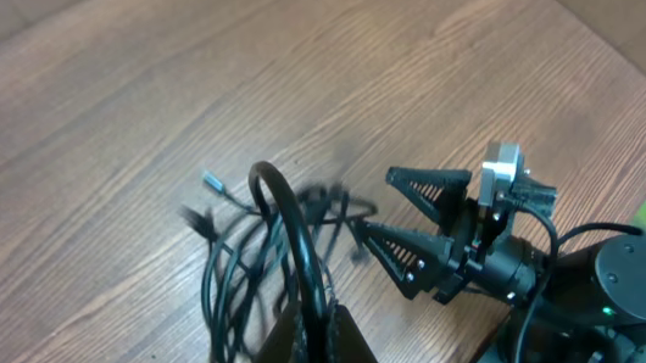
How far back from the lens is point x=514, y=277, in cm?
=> 32.4
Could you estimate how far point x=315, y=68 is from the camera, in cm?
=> 60.6
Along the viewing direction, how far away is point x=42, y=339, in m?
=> 0.437
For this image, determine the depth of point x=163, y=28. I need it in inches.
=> 23.2
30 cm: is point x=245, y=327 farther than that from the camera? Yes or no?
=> yes
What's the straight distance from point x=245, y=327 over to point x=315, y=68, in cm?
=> 38.0
